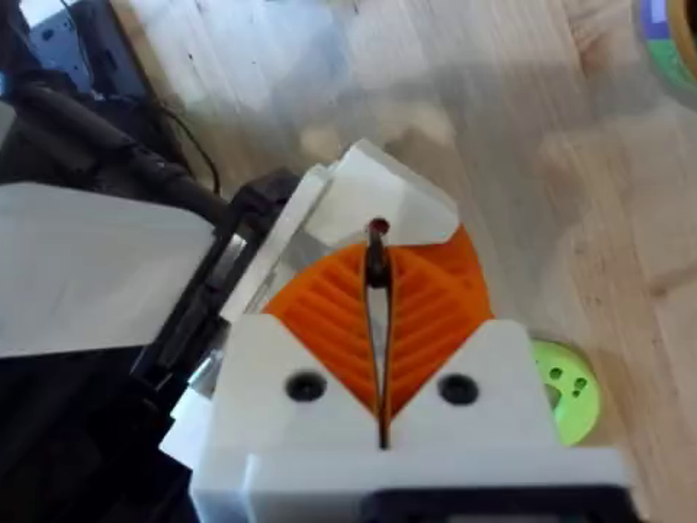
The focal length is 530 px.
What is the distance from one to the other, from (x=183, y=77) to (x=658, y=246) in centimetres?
35.8

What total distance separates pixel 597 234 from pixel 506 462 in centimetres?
30.8

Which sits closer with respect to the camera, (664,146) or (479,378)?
(479,378)

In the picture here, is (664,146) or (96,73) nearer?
(664,146)

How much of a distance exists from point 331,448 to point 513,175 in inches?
11.87

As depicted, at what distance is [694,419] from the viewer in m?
0.385

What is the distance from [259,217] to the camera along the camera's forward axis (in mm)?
211

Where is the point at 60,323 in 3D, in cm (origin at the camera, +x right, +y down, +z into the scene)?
(-9.7, 2.1, 18.4)

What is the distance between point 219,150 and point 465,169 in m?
0.183

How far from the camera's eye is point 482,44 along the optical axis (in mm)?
343

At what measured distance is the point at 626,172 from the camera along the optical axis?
346 mm

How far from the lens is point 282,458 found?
9.8 cm

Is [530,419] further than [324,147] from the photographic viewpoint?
No

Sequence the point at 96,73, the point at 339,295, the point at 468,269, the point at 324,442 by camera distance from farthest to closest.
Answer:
1. the point at 96,73
2. the point at 468,269
3. the point at 339,295
4. the point at 324,442

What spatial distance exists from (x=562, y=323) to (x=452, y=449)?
31.7 cm

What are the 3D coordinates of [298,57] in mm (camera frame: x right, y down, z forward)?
(-35, -143, 372)

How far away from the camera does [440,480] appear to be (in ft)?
0.303

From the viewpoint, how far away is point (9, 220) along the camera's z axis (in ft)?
0.510

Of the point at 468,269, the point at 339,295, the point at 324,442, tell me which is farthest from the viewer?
the point at 468,269

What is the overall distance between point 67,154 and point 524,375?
197 millimetres

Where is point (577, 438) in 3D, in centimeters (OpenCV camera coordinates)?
(16.8, 12.9, 38.5)

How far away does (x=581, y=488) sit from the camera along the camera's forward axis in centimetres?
9.0

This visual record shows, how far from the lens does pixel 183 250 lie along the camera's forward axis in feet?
0.680
